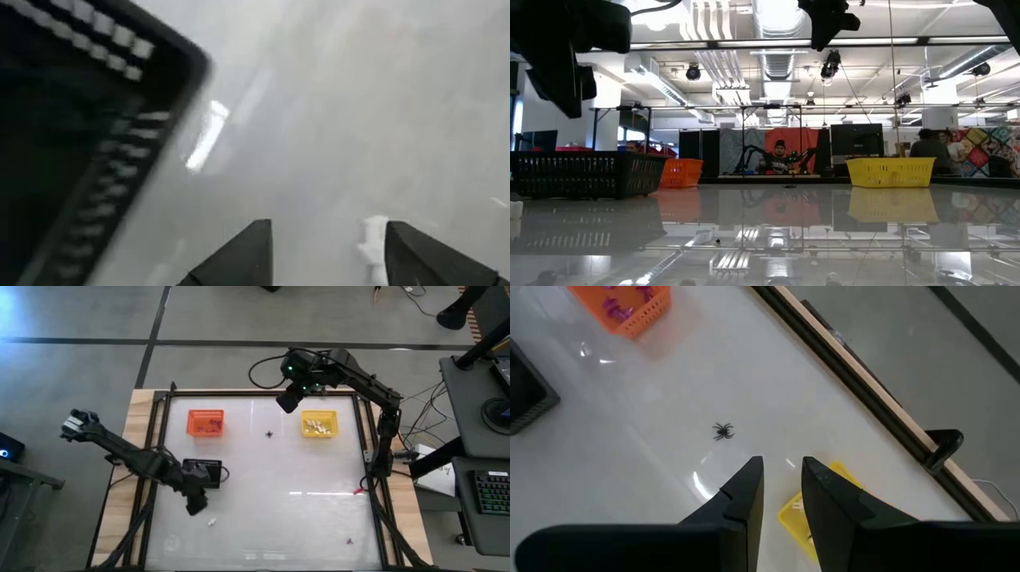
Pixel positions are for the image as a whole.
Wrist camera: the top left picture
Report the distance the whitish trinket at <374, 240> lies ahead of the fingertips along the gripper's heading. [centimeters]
9.6cm
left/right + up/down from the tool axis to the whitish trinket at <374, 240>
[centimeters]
3.2cm right / 5.6cm down
